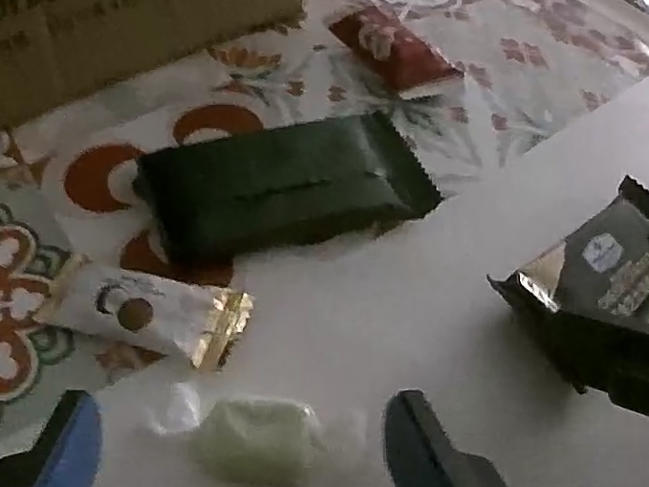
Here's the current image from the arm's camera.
[request] A horizontal line sweeps up the photo from the bottom edge. Which of the red packet @ <383, 43> or the dark green packet @ <314, 182> does it touch first?
[reply] The dark green packet.
[request] Which side of the red packet @ <383, 43> needs a block so the black cheese cracker packet @ <633, 246> can't slide sideways into it, right or left, from the camera's view?
[reply] Right.
[request] In this photo, which way should my eyes move to go from the dark green packet @ <314, 182> to the black cheese cracker packet @ <633, 246>, right or left?
[reply] Right.
